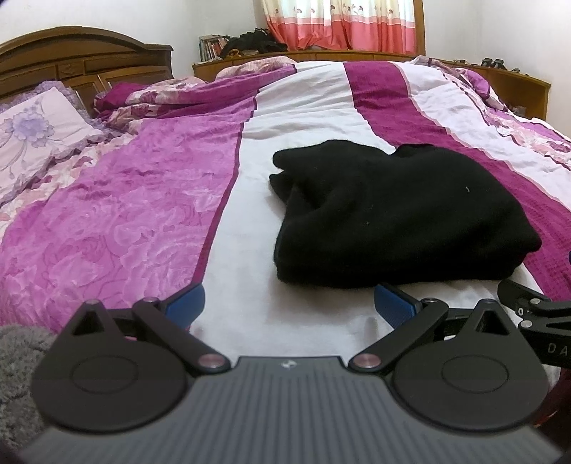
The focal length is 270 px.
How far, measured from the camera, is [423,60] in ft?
3.123

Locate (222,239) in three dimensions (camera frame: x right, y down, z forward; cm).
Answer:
(-6.2, 1.7, 23.8)

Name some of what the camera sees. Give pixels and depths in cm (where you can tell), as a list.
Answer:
- carved brown wooden headboard (71,60)
- purple-and-white striped bedspread (150,213): 28.6 cm

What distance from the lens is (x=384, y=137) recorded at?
1.642 ft

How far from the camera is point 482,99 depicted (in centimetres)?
90.6

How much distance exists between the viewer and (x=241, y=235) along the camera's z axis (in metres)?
0.242

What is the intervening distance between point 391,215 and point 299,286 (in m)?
0.081

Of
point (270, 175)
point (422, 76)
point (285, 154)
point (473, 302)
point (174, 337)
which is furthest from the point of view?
point (422, 76)

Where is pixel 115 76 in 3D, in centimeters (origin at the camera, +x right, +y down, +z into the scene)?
(-101.4, -83.1, 111.5)

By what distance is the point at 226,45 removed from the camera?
225.5 cm

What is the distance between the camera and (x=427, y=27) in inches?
80.37

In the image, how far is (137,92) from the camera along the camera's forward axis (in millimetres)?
900

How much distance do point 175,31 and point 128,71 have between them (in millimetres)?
975

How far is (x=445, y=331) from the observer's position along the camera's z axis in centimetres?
7.9

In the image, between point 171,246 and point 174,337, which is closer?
point 174,337

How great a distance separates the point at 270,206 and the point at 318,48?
2711 millimetres

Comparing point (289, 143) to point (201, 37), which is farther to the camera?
point (201, 37)

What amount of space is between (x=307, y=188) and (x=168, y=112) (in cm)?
90.2
